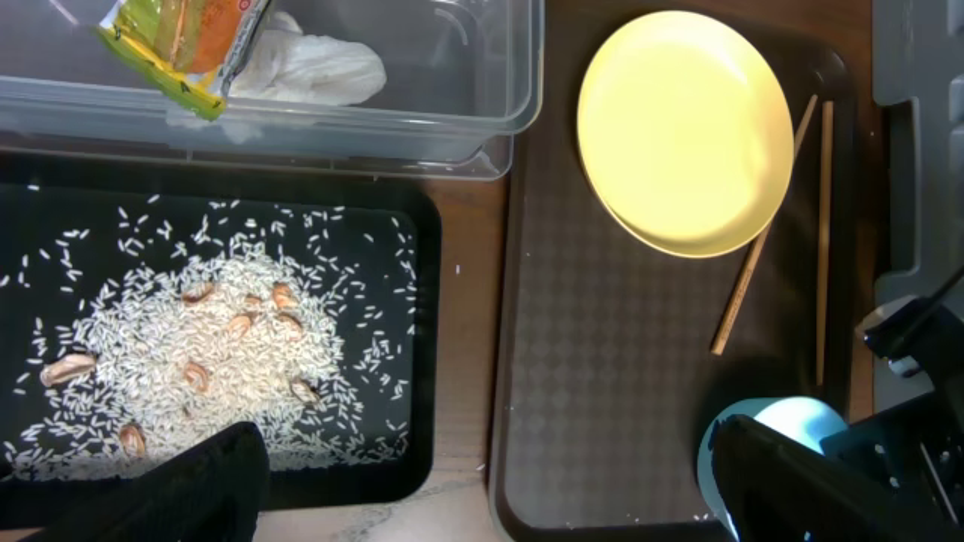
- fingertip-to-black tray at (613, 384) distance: 11.3 inches
